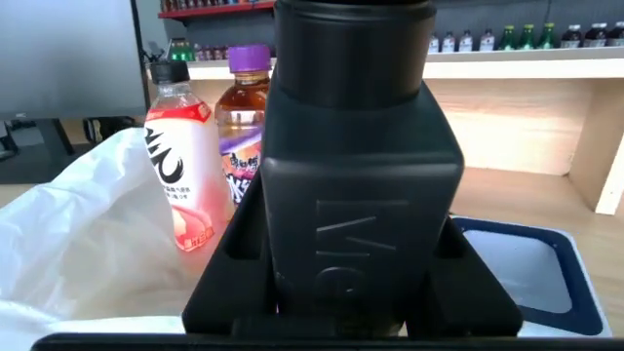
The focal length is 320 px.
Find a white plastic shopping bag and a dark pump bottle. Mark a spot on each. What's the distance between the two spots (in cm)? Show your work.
White plastic shopping bag: at (92, 268), depth ≈ 28.1 cm
Dark pump bottle: at (363, 172), depth ≈ 5.2 cm
Gap across the image ≈ 22.1 cm
Depth gap = 28.1 - 5.2 = 22.9 cm
Total distance = √(gap across the image² + depth gap²) = √(22.1² + 22.9²) = 31.8 cm
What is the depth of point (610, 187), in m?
0.378
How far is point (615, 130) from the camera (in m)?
0.358
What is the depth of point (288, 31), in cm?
5.8
